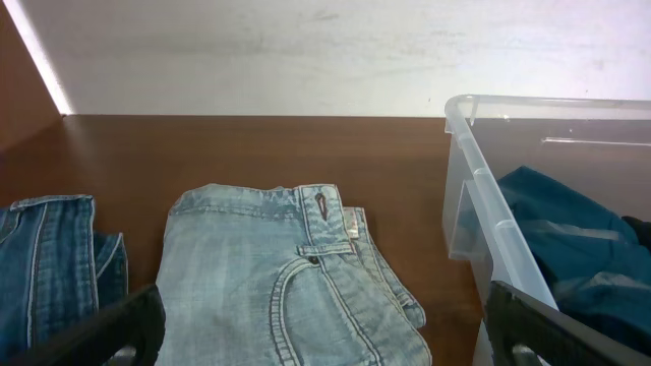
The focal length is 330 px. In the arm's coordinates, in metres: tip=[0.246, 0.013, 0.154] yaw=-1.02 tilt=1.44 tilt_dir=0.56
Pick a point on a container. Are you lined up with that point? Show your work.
Container: pixel (580, 138)
Going straight down, the gripper lands: below the picture
Gap right in the picture ≈ 0.245 m
Gap up in the picture ≈ 0.230 m
Picture right, in the arm's axes = (cos(yaw), sin(yaw)) = (cos(-1.02), sin(-1.02)) = (0.523, -0.852)
Picture up, in the arm's axes = (-sin(yaw), cos(yaw)) = (0.852, 0.523)
Move = gap right · picture right + gap up · picture up = 0.245 · (0.523, -0.852) + 0.230 · (0.852, 0.523) = (0.324, -0.088) m
Target = tip + move = (0.246, 0.013) + (0.324, -0.088) = (0.570, -0.075) m
Distance to move = √(0.324² + (-0.088)²) = 0.336 m
Lined up (within 0.02 m)? 0.336 ≥ 0.02, so no
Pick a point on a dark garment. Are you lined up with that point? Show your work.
Dark garment: pixel (62, 260)
Going straight down, the gripper lands: below the picture
Gap right in the picture ≈ -0.214 m
Gap up in the picture ≈ 0.122 m
Picture right, in the arm's axes = (cos(yaw), sin(yaw)) = (cos(-1.02), sin(-1.02)) = (0.523, -0.852)
Picture up, in the arm's axes = (-sin(yaw), cos(yaw)) = (0.852, 0.523)
Move = gap right · picture right + gap up · picture up = -0.214 · (0.523, -0.852) + 0.122 · (0.852, 0.523) = (-0.008, 0.246) m
Target = tip + move = (0.246, 0.013) + (-0.008, 0.246) = (0.238, 0.259) m
Distance to move = √((-0.008)² + 0.246²) = 0.246 m
Lined up (within 0.02 m)? 0.246 ≥ 0.02, so no
